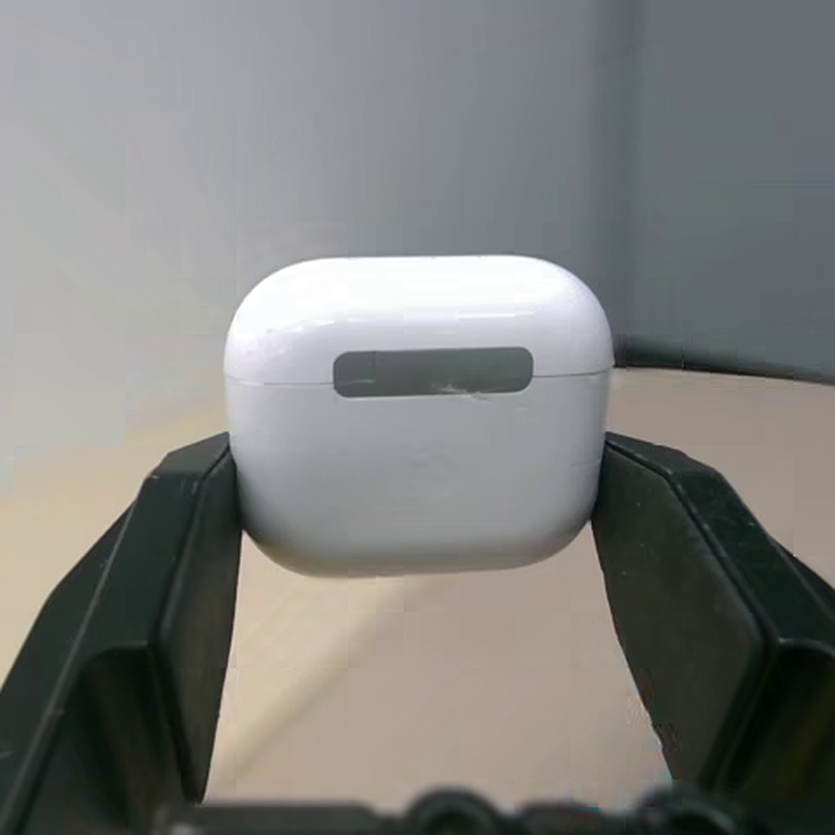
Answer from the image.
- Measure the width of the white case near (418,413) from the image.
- 4.8 cm
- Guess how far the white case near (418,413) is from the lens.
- 8.5 cm
